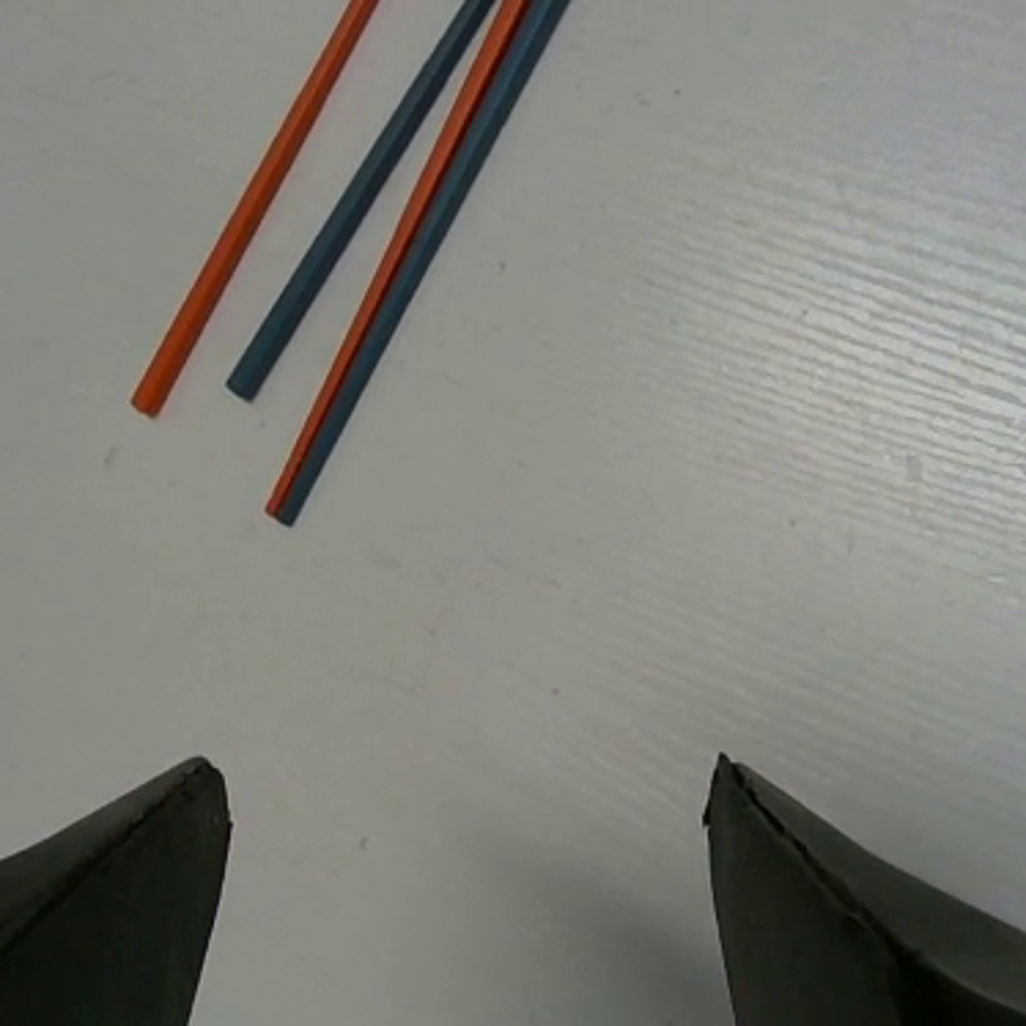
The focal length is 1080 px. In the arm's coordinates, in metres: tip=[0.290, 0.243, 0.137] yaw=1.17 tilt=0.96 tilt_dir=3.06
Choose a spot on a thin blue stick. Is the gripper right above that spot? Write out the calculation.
Thin blue stick: at (341, 226)
Going straight down, the gripper lands at: (694, 742)
Offset right in the image ≈ -0.095 m
Offset up in the image ≈ 0.137 m
Image right, in the arm's axes = (cos(yaw), sin(yaw)) = (cos(1.17), sin(1.17)) = (0.390, 0.921)
Image up, in the arm's axes = (-sin(yaw), cos(yaw)) = (-0.921, 0.390)
Move = offset right · image right + offset up · image up = -0.095 · (0.390, 0.921) + 0.137 · (-0.921, 0.390) = (-0.163, -0.034) m
Target = tip + move = (0.290, 0.243) + (-0.163, -0.034) = (0.127, 0.209) m
Distance to move = √((-0.163)² + (-0.034)²) = 0.167 m
Lined up (within 0.02 m)? 0.167 ≥ 0.02, so no
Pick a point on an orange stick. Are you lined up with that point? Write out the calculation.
Orange stick: at (220, 267)
Going straight down, the gripper lands at: (694, 742)
Offset right in the image ≈ -0.136 m
Offset up in the image ≈ 0.132 m
Image right, in the arm's axes = (cos(yaw), sin(yaw)) = (cos(1.17), sin(1.17)) = (0.390, 0.921)
Image up, in the arm's axes = (-sin(yaw), cos(yaw)) = (-0.921, 0.390)
Move = offset right · image right + offset up · image up = -0.136 · (0.390, 0.921) + 0.132 · (-0.921, 0.390) = (-0.175, -0.074) m
Target = tip + move = (0.290, 0.243) + (-0.175, -0.074) = (0.115, 0.169) m
Distance to move = √((-0.175)² + (-0.074)²) = 0.190 m
Lined up (within 0.02 m)? 0.190 ≥ 0.02, so no
